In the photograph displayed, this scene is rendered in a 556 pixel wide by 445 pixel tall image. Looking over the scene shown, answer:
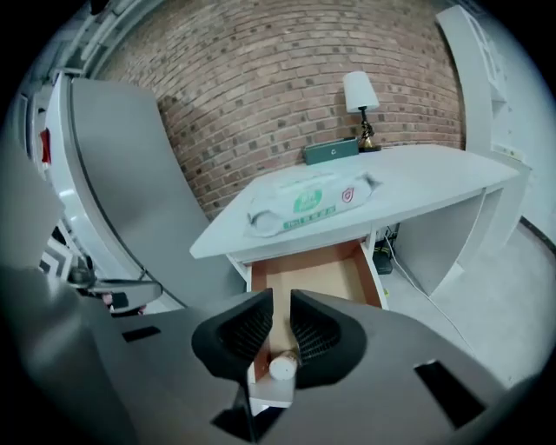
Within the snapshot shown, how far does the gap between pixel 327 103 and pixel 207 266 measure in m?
1.202

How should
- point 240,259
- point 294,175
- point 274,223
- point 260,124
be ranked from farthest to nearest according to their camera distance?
point 260,124
point 294,175
point 240,259
point 274,223

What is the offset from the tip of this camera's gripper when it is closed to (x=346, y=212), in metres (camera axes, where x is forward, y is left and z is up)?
(0.083, -0.112, 0.068)

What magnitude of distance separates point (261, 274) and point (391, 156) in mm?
692

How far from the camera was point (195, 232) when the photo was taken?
726mm

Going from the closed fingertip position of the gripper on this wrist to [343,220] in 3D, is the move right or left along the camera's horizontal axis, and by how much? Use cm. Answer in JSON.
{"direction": "right", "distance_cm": 10.3}

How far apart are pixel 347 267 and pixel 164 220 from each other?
2.705ft

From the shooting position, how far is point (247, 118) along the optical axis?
62.3 cm

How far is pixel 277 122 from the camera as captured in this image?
634mm

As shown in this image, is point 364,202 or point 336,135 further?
point 336,135

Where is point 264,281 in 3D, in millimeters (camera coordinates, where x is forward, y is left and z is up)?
(420, 47, -199)

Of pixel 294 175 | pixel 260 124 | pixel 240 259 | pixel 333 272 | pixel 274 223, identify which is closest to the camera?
pixel 274 223

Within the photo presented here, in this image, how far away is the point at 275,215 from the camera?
166 mm

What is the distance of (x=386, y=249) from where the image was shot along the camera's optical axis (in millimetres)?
916

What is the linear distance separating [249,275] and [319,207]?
0.286 m

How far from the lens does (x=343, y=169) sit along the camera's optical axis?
1.379 feet

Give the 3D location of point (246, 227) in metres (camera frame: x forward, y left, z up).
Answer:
(0.271, 0.067, -0.011)

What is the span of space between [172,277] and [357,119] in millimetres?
1306

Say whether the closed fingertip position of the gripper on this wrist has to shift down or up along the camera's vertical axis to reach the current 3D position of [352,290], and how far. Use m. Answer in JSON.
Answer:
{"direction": "down", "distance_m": 0.159}

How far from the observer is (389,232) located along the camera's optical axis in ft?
2.798

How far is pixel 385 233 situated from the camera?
86.3cm

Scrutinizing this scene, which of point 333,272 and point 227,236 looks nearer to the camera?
point 227,236

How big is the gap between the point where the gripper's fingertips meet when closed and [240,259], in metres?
0.237

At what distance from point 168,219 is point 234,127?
62.5 cm

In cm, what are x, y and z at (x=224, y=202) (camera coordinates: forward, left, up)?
(88.3, 37.9, 14.1)

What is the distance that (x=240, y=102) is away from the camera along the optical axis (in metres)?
0.575
